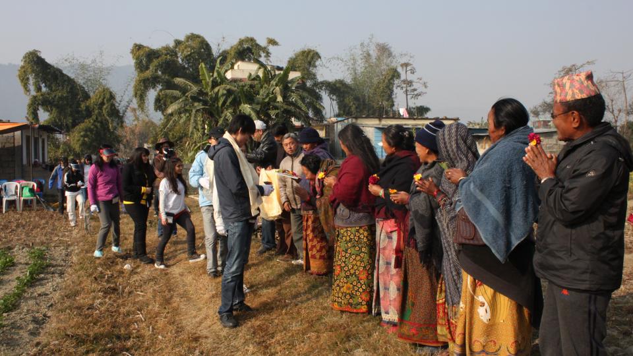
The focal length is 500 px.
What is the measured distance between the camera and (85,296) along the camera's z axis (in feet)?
20.4

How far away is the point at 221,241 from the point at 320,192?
151cm

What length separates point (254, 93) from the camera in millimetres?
14148

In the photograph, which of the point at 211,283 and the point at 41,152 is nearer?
the point at 211,283

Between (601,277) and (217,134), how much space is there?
420 centimetres

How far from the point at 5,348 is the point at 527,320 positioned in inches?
181

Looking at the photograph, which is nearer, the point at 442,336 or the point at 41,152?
the point at 442,336

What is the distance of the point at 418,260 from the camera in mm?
4098

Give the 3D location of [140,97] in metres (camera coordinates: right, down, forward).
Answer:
(-10.59, -4.81, 30.09)

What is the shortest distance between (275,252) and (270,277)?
1.29m

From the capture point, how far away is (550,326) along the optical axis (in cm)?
282

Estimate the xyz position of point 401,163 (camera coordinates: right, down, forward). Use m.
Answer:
(0.75, -0.13, 4.42)

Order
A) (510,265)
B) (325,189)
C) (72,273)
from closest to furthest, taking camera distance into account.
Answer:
(510,265) → (325,189) → (72,273)

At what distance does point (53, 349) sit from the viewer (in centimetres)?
462

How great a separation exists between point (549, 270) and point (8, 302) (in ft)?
19.4

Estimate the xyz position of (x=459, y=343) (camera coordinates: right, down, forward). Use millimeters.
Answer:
(981, 1140, 3443)

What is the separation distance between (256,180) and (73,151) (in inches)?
1139

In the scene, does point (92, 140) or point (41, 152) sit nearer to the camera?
point (41, 152)

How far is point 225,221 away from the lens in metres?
4.98

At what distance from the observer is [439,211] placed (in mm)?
3828

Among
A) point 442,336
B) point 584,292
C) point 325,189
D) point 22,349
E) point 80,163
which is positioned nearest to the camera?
point 584,292

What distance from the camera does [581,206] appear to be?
2471 millimetres

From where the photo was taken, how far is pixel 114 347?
4723 millimetres
